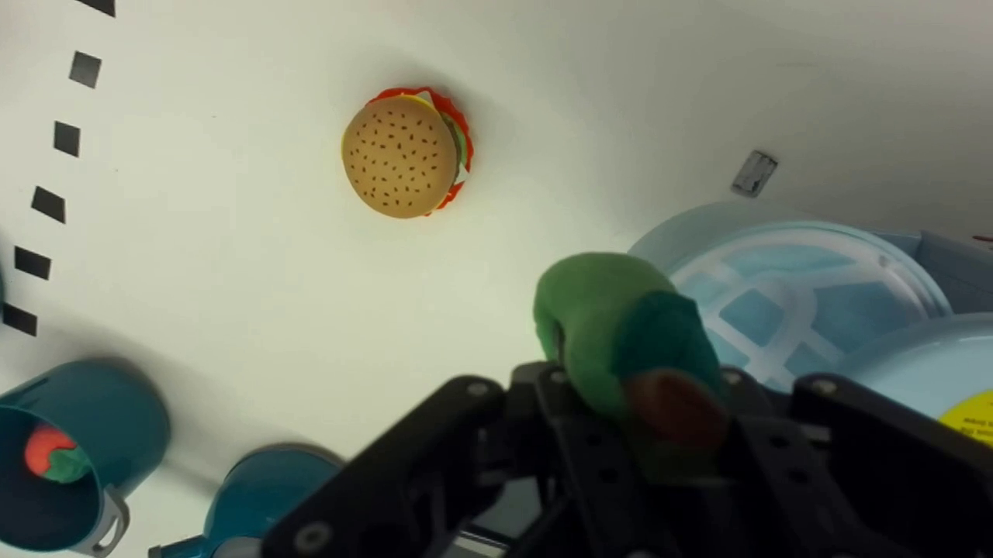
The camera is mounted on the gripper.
Input: Measure the width of the toy hamburger from the image. Round it.
Output: approximately 8 centimeters
Input: What's the distance from my viewpoint to the toy hamburger? Round it.
Output: approximately 31 centimeters
